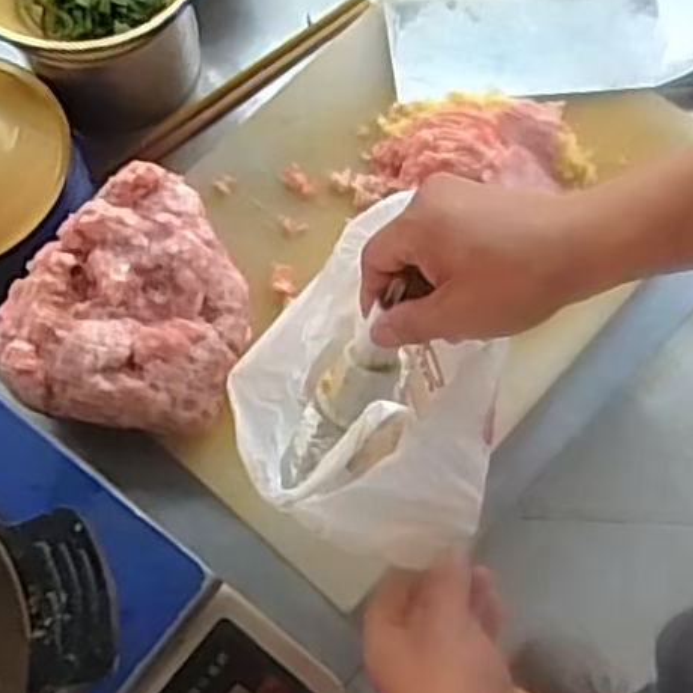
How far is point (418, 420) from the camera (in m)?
0.501
